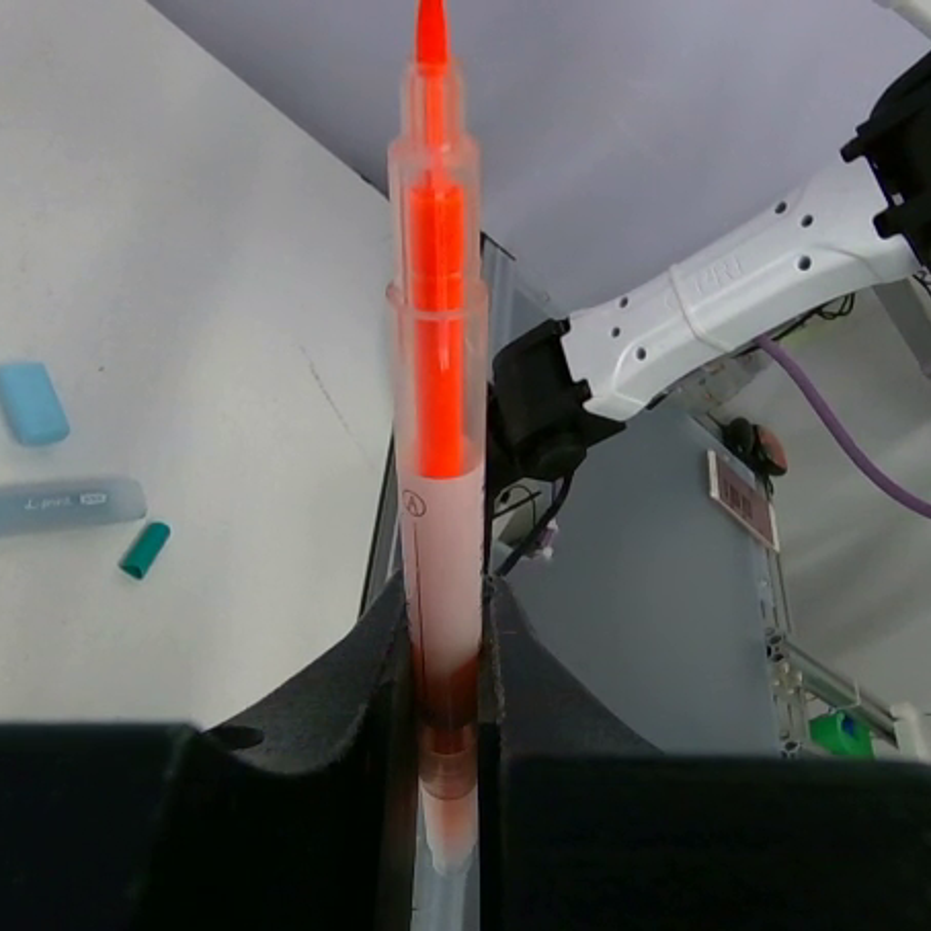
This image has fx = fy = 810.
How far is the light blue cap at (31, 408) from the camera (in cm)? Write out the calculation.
Actual span ~ 4.5 cm
Endpoints: (14, 362), (46, 444)
Span in pixels = sqrt((46 - 14)**2 + (444 - 362)**2) = 88 px
Depth = focal length * actual span / span in pixels = 810 * 4.5 / 88 = 41.4 cm
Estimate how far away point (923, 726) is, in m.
1.00
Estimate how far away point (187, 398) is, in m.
0.47
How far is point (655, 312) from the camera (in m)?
0.47
